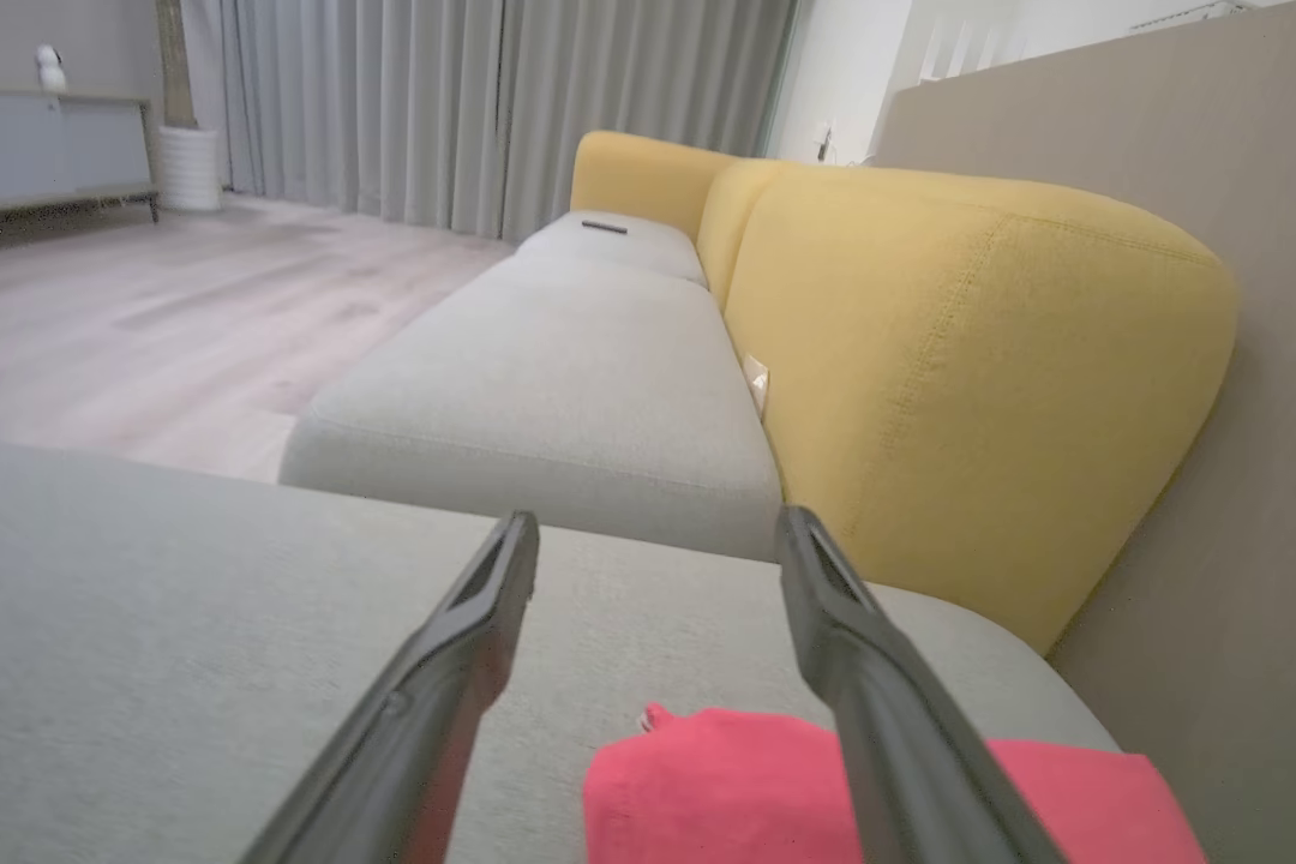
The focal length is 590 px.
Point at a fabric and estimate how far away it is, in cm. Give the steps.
Location: (549, 400)
Endpoints: (361, 360), (758, 423)
Apparent size = √((758 − 361)² + (423 − 360)²) = 402 px
True size ≈ 50.0 cm
Depth = focal length × true size ÷ apparent size = 590 × 50.0 ÷ 402 = 73.4 cm
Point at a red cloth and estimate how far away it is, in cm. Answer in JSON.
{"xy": [720, 790], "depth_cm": 20.2}
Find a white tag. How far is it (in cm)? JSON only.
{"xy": [757, 376], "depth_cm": 96.9}
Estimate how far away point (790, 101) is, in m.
2.84
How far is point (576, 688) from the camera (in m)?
0.31
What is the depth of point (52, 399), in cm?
115.6
